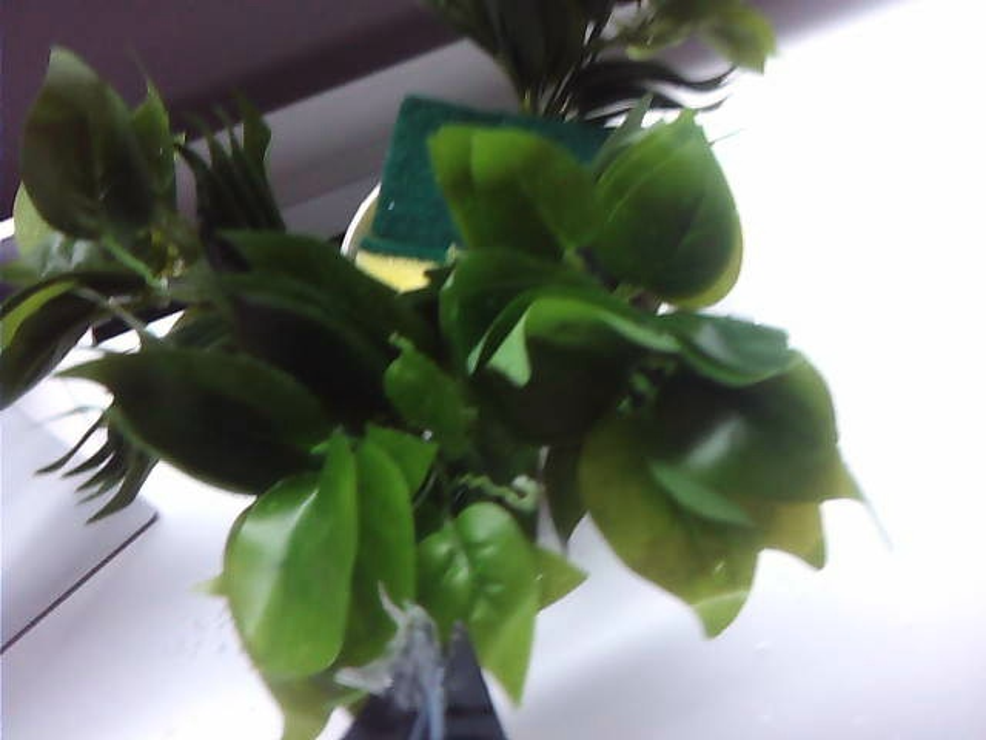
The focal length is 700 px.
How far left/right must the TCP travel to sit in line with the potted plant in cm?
2.2 centimetres right
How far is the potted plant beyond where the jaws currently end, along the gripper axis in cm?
9.7 centimetres
